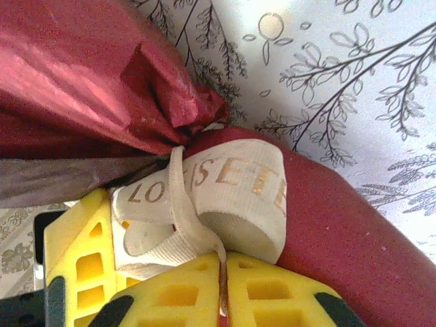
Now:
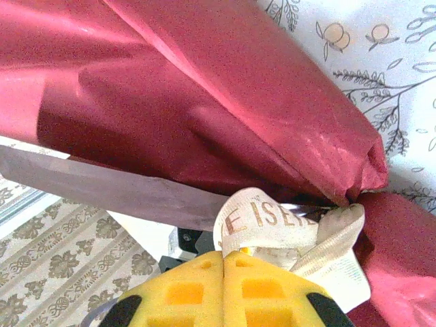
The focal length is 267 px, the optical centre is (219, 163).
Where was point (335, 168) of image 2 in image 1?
[91, 101]
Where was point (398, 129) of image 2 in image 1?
[226, 41]
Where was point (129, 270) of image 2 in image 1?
hidden
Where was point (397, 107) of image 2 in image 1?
[212, 8]
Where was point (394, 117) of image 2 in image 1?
[214, 23]
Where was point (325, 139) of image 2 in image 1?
[46, 57]
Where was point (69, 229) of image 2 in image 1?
[16, 221]
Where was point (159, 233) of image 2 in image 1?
hidden
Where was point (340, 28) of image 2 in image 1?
out of view
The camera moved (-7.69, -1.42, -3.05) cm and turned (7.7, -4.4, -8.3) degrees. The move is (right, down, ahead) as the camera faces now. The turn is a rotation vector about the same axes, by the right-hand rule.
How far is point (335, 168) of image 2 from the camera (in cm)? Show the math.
Same point in image 1: (91, 101)
Lens distortion: small
With the camera's turn undone = (91, 101) rotated by (-7.7, 4.4, 8.3) degrees = (125, 124)
Shift in x = 125 - 335 = -210 px
Pixels from centre = 125 - 219 = -94 px
Depth = (focal length × move right - pixels from centre × move ahead) / shift = (267 × (-7.69) - (-94) × (-3.05)) / (-210) = (-2053.23 - 286.7) / (-210) = -2339.93 / (-210) = 11.1 cm
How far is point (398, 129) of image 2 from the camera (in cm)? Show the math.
Same point in image 1: (226, 41)
Lens distortion: small
With the camera's turn undone = (226, 41) rotated by (-7.7, 4.4, 8.3) degrees = (260, 85)
Shift in x = 260 - 398 = -138 px
Pixels from centre = 260 - 219 = 41 px
Depth = (focal length × move right - pixels from centre × move ahead) / shift = (267 × (-7.69) - 41 × (-3.05)) / (-138) = (-2053.23 - (-125.05)) / (-138) = -1928.18 / (-138) = 14.0 cm
